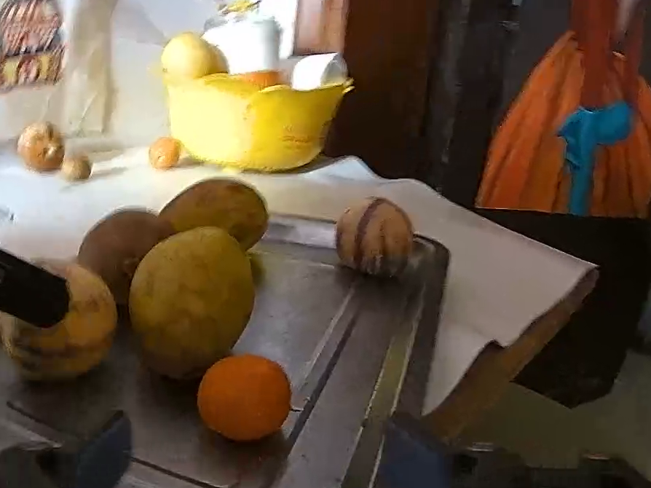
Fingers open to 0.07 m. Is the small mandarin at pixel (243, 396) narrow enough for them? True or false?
True

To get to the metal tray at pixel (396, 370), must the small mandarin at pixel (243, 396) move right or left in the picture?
Right

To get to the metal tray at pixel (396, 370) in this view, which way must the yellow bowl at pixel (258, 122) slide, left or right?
Right

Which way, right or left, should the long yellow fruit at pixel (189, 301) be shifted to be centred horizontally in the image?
Right

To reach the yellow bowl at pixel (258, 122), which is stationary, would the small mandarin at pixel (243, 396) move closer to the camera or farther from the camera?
Farther

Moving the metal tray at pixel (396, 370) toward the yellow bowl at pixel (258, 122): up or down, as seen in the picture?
Up

